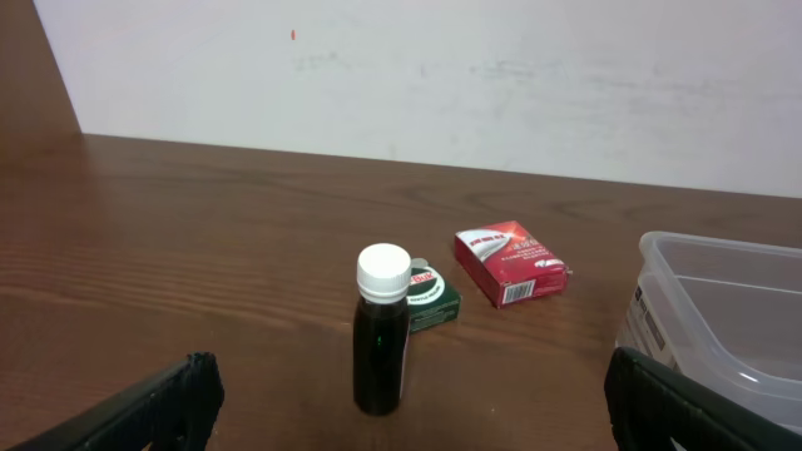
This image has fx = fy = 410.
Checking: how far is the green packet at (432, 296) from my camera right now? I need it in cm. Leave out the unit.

32.4

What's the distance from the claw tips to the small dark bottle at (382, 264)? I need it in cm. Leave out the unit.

12.0

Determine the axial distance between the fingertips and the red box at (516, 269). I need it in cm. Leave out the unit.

22.9

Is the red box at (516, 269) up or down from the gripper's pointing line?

down

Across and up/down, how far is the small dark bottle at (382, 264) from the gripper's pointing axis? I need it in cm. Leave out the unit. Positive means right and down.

(-1.0, 4.1)

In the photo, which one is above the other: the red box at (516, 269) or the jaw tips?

the red box at (516, 269)

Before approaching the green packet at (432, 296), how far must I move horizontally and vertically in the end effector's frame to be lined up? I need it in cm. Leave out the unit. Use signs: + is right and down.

(2.4, 12.1)

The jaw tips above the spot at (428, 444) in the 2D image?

yes

